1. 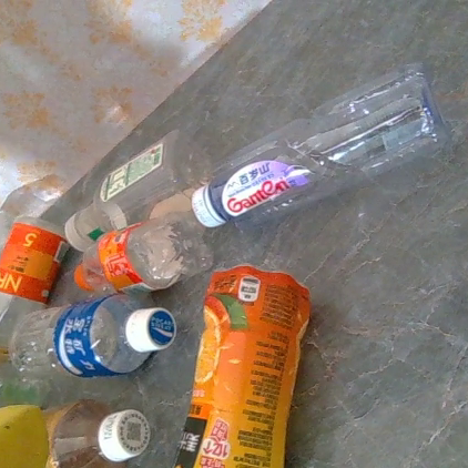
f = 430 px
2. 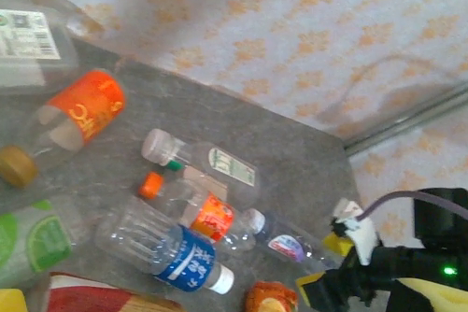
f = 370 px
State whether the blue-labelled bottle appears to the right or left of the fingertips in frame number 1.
left
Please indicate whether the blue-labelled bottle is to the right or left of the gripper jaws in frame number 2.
left
